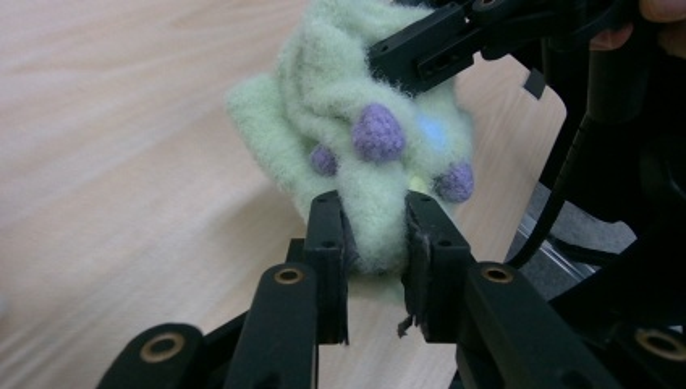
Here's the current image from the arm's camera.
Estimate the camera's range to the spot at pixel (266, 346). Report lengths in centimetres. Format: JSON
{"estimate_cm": 5.2}
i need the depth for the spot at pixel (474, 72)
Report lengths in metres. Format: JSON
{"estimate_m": 0.321}
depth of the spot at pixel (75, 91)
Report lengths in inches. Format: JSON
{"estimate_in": 6.9}
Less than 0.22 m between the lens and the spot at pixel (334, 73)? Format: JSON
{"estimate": true}
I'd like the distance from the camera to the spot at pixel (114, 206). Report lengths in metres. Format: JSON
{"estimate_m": 0.156}
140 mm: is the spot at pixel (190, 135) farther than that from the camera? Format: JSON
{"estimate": true}
